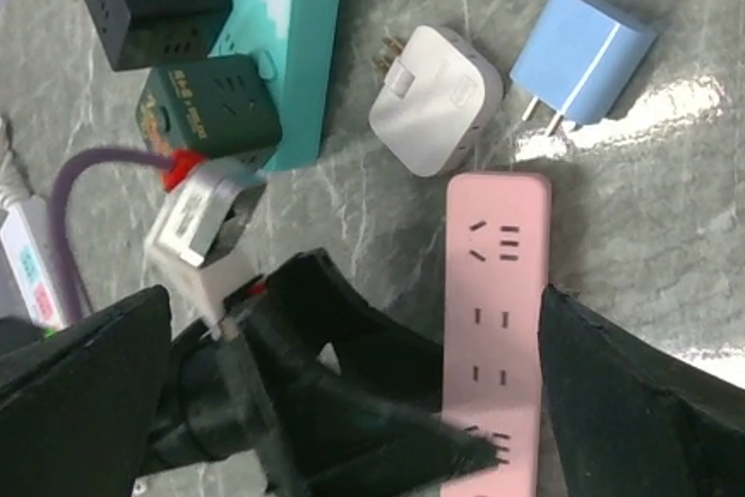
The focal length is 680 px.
Input: How far is the fingertip position from the blue plug located at (x=584, y=52)?
[A] 7.0cm [B] 4.6cm [C] 10.8cm [D] 16.5cm
Output: D
Input: Determine the left-right offset of the white plug located at (x=439, y=96) from the fingertips.
[A] right 3.5cm [B] left 3.5cm
Output: A
Input: If the gripper were to line up with the black plug located at (x=158, y=0), would it shift left or right?
[A] left [B] right
Output: A
Input: What's the approach distance from the fingertips to the black plug located at (x=158, y=0)?
[A] 23.5cm [B] 42.0cm
Output: A
